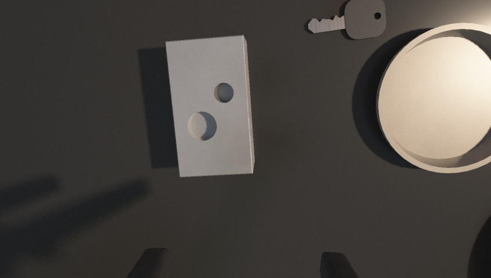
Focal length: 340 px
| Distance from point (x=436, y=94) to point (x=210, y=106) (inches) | 5.3 |
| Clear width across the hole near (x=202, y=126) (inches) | 0.6 |
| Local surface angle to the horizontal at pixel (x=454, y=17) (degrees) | 0 |
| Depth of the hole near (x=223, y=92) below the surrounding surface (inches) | 0.6 |
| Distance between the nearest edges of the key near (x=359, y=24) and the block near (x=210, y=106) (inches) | 1.5 |
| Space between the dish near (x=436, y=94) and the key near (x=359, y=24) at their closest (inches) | 0.6 |
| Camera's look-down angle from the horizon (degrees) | 79 |
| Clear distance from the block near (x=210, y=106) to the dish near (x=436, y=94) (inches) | 2.9 |
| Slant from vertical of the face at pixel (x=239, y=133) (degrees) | 90 |
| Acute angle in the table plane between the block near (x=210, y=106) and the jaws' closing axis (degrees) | 85 |
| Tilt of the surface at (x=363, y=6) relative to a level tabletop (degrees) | 0 |
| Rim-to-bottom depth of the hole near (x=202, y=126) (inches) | 0.3 |
